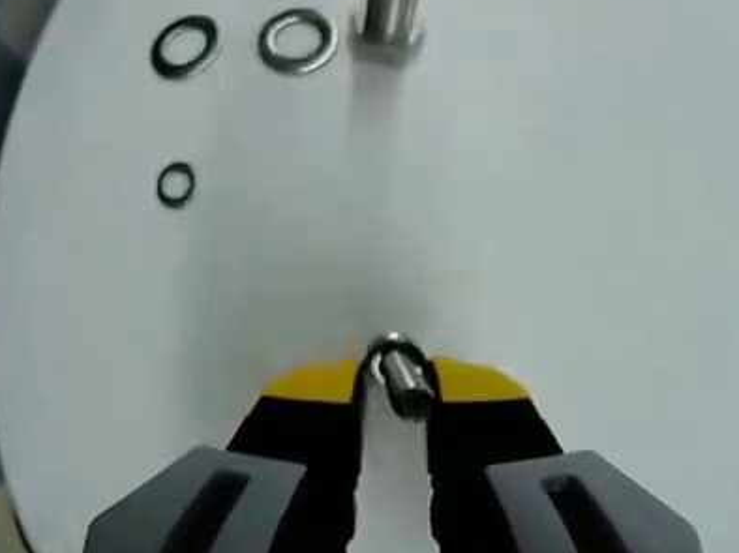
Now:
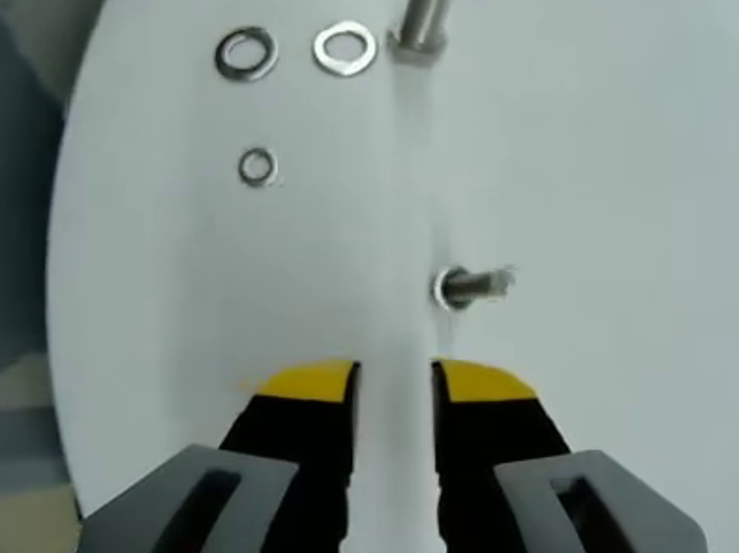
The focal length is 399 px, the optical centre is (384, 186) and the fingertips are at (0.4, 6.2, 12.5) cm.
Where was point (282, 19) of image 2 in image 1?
[233, 8]
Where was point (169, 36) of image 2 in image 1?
[116, 27]
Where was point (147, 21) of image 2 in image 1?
[98, 11]
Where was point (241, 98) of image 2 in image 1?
[174, 95]
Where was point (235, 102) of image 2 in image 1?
[168, 99]
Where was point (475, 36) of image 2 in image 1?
[461, 28]
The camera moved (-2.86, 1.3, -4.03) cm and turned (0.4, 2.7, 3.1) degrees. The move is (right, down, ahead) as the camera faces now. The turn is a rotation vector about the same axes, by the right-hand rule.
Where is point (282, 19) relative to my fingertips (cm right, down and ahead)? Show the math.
Same point in image 1: (233, 8)
Lens distortion: too large to triangulate
Depth ≈ 21.0 cm
Right of the camera ≈ -5.9 cm
Down from the camera ≈ -9.7 cm
Offset = (right, down, depth) - fingertips = (-5.9, -9.7, 21.0) - (0.4, 6.2, 12.5) = (-6.3, -15.9, 8.5) cm
Is that point where the fingertips would close? no
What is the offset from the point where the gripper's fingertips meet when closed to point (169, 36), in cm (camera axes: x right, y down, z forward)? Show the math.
Same point in image 1: (116, 27)
Lens distortion: too large to triangulate
Depth ≈ 20.0 cm
Right of the camera ≈ -12.8 cm
Down from the camera ≈ -9.0 cm
Offset = (right, down, depth) - fingertips = (-12.8, -9.0, 20.0) - (0.4, 6.2, 12.5) = (-13.2, -15.2, 7.5) cm
Is that point where the fingertips would close? no
